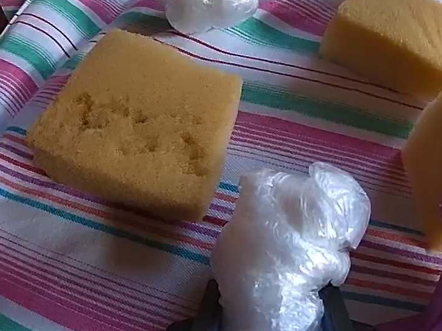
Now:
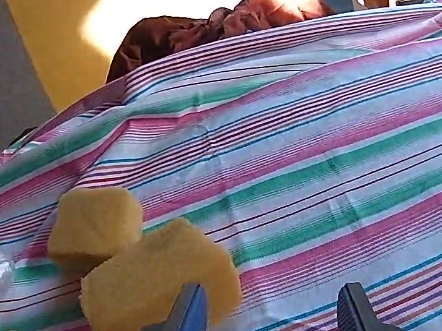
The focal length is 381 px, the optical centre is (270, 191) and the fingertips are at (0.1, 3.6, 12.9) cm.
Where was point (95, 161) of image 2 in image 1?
out of view
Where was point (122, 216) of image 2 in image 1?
out of view
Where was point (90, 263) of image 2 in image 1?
[391, 68]
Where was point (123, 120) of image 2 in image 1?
out of view
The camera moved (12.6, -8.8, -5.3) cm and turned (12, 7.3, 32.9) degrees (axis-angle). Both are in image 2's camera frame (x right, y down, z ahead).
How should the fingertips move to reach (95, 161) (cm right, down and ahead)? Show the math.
Same point in image 1: out of view, so can't triangulate
Depth by eye ≈ 30.1 cm
Right of the camera ≈ -15.0 cm
Down from the camera ≈ -2.5 cm
From the fingertips = (right, down, depth) - fingertips = (-15.0, -2.5, 30.1) - (0.1, 3.6, 12.9) = (-15.1, -6.1, 17.2) cm
If I closed now, would that point be between the fingertips? no
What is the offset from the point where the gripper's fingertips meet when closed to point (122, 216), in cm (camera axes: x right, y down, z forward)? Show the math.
Same point in image 1: out of view, so can't triangulate
Depth by eye ≈ 24.0 cm
Right of the camera ≈ -9.9 cm
Down from the camera ≈ 1.7 cm
From the fingertips = (right, down, depth) - fingertips = (-9.9, 1.7, 24.0) - (0.1, 3.6, 12.9) = (-10.0, -1.9, 11.1) cm
If I closed now, would that point be between the fingertips? no
